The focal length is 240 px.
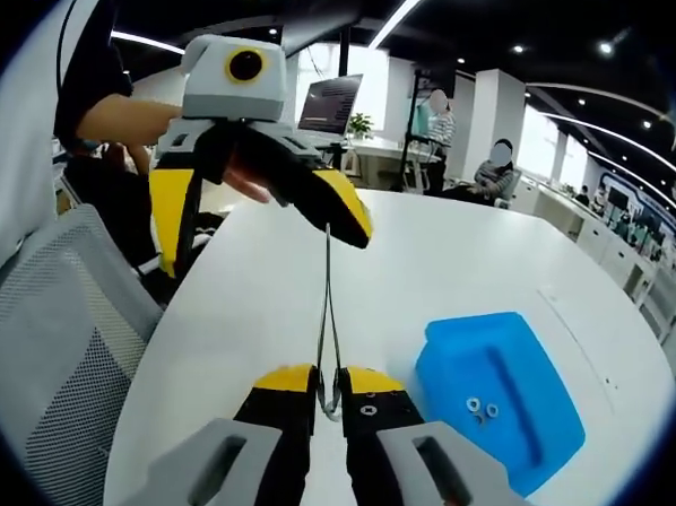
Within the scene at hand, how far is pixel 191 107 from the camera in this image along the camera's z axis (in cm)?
11.7

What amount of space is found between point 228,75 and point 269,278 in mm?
236

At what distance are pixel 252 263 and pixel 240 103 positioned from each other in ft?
0.736

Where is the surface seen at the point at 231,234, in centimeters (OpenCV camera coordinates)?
(-18.3, -3.3, 38.1)

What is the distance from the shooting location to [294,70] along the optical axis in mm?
3246

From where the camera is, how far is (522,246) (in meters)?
0.468

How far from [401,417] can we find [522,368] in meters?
0.200

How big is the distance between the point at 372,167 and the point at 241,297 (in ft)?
9.135

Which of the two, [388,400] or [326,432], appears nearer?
[388,400]

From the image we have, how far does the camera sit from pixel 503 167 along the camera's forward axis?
1.718m

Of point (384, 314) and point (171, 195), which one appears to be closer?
point (171, 195)

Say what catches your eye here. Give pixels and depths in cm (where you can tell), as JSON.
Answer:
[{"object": "grey mesh chair", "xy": [49, 345]}, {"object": "shallow blue container", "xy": [522, 356], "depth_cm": 16.8}]

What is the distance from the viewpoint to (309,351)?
0.206 m

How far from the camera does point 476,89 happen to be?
302.0cm

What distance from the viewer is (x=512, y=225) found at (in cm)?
59.2

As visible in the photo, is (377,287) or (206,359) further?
(377,287)

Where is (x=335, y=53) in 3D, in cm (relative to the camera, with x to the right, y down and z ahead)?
(-2.0, -348.3, 308.3)

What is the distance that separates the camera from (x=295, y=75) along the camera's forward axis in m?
3.296
